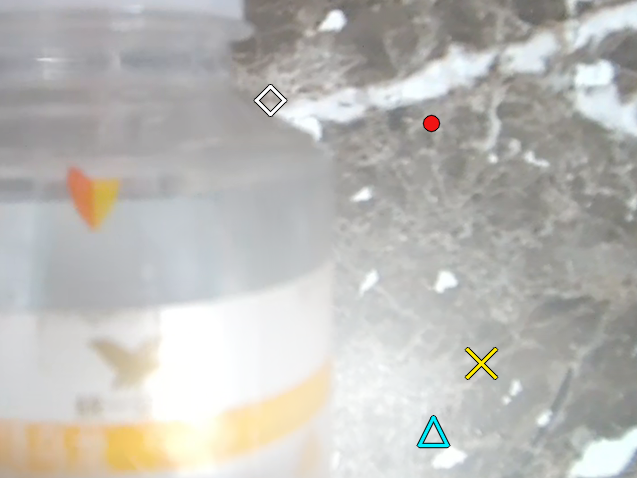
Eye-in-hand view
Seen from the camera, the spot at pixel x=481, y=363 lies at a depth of 0.148 meters.
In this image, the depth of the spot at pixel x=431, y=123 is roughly 0.133 meters.
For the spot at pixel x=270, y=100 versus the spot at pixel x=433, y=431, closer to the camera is the spot at pixel x=270, y=100.
